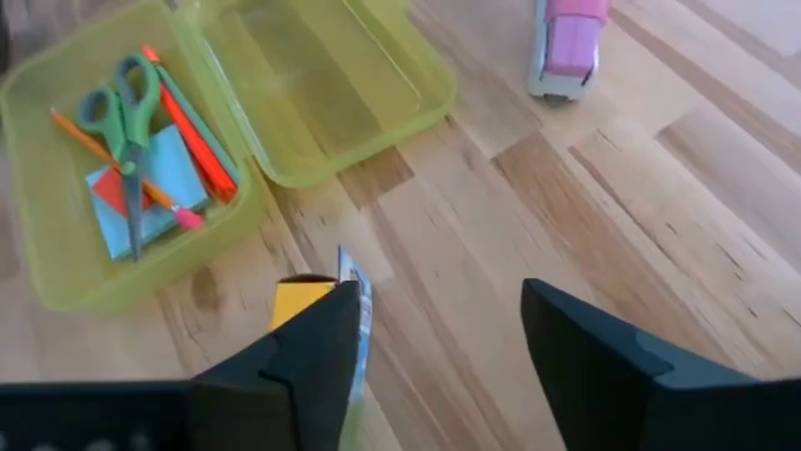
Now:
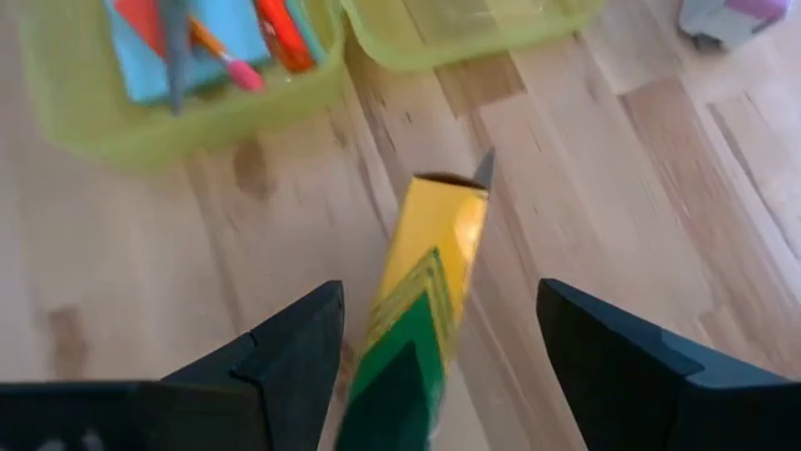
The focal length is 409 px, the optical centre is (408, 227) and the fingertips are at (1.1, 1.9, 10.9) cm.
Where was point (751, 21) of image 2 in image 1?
[578, 79]
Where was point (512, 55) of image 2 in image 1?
[398, 148]
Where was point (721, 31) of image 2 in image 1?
[561, 89]
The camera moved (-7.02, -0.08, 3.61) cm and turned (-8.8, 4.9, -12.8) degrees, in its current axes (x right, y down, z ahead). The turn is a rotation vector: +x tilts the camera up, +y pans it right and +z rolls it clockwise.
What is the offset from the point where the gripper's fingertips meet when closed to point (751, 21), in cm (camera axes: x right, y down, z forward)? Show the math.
Match in image 1: (578, 79)
Lens distortion: small
Corrected for the turn = (578, 79) rotated by (8.8, -4.9, 12.8) degrees = (584, 51)
Parallax in x = 584 - 751 = -167 px
Pixels from centre = 584 - 408 = 176 px
Depth = (focal length * move right - pixels from centre * move ahead) / parallax = (409 * (-7.02) - 176 * 3.61) / (-167) = (-2871.18 - 635.36) / (-167) = -3506.54 / (-167) = 21.0 cm
Right of the camera ~ 17.8 cm
Down from the camera ~ -10.7 cm
From the fingertips = (right, down, depth) - fingertips = (17.8, -10.7, 21.0) - (1.1, 1.9, 10.9) = (16.7, -12.6, 10.1) cm
Between the fingers? no
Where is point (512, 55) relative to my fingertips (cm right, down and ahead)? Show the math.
Match in image 1: (398, 148)
Lens distortion: small
Corrected for the turn = (398, 148) rotated by (8.8, -4.9, 12.8) degrees = (388, 76)
Parallax in x = 388 - 512 = -124 px
Pixels from centre = 388 - 408 = -20 px
Depth = (focal length * move right - pixels from centre * move ahead) / parallax = (409 * (-7.02) - (-20) * 3.61) / (-124) = (-2871.18 - (-72.2)) / (-124) = -2798.98 / (-124) = 22.6 cm
Right of the camera = (x - centre x) * depth / focal length = (512 - 408) * 22.6 / 409 = 5.7 cm
Down from the camera = (y - centre y) * depth / focal length = (55 - 227) * 22.6 / 409 = -9.5 cm
From the fingertips = (right, down, depth) - fingertips = (5.7, -9.5, 22.6) - (1.1, 1.9, 10.9) = (4.6, -11.4, 11.7) cm
Between the fingers? no
